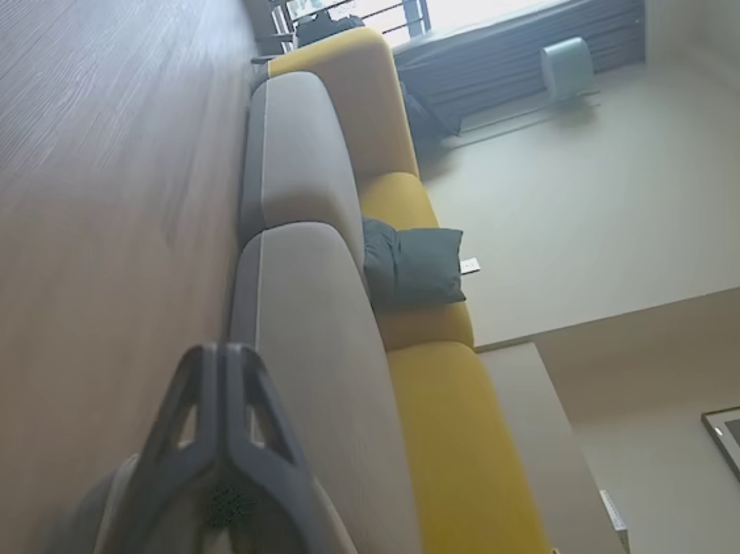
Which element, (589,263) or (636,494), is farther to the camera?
(589,263)

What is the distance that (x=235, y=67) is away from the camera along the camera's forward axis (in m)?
2.565

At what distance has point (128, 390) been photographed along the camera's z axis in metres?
1.023

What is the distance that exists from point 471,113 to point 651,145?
94.2 centimetres

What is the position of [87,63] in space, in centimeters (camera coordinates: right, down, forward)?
(-54.0, -41.5, 116.9)

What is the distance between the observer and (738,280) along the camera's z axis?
8.217 ft

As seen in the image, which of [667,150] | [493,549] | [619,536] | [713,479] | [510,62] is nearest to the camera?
[493,549]

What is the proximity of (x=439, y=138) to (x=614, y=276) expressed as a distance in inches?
50.86

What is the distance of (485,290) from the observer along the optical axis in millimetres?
2650

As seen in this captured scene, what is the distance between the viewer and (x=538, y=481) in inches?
76.84

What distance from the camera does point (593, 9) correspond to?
3.555 meters

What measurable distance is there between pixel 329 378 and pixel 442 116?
2473 millimetres

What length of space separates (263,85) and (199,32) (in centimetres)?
51.7

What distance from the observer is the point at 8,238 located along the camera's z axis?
794mm

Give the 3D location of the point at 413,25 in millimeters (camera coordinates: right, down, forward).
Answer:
(220, -1365, 3621)

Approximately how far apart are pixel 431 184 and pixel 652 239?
3.315 feet

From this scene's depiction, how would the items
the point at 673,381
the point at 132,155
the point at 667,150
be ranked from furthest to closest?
the point at 667,150
the point at 673,381
the point at 132,155

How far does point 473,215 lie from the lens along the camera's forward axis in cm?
303.3

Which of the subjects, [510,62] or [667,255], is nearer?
[667,255]

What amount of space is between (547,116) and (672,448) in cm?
186.8

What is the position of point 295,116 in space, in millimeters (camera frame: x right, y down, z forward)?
(-272, -579, 2321)

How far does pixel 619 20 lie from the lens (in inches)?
142.01
